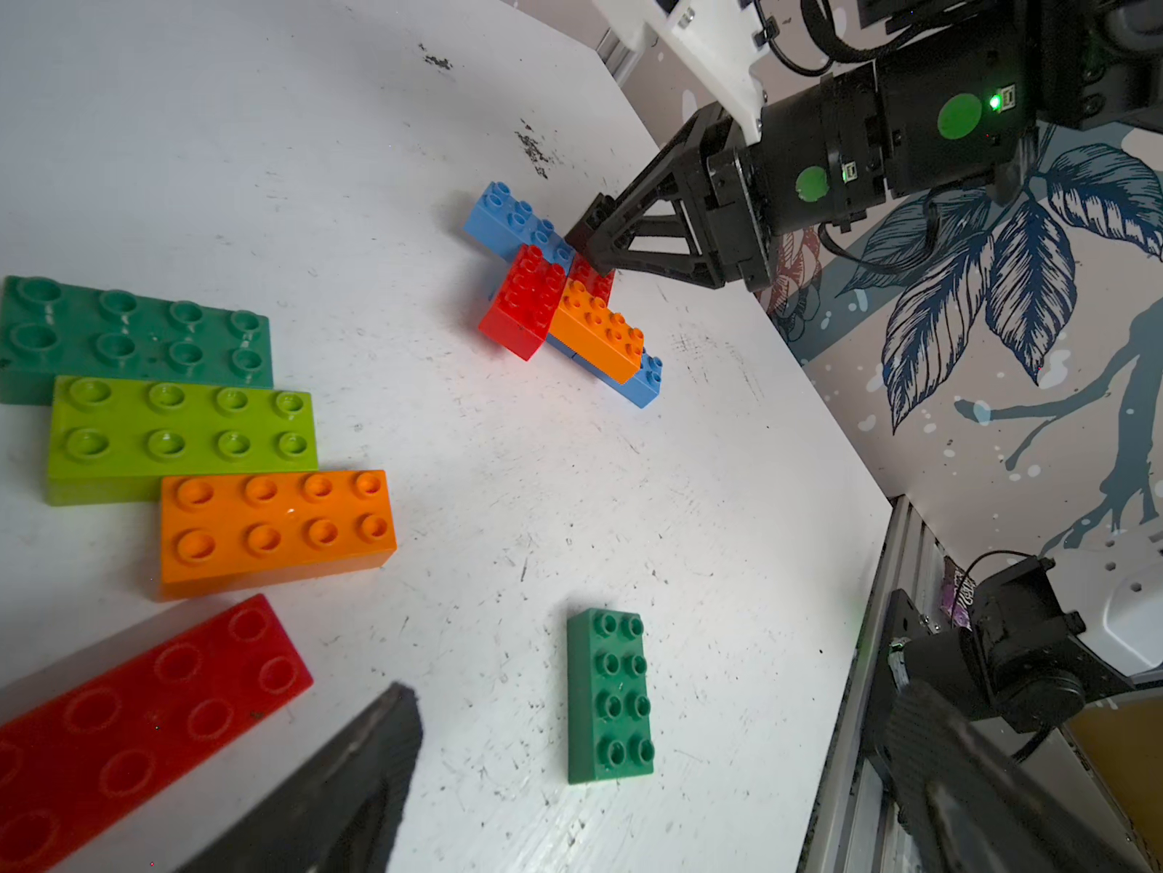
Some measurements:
closer to camera (the lime brick @ (131, 431) vs the dark green brick @ (610, 729)): lime brick
the dark green brick @ (610, 729) width (real) (centimetres): 3.4
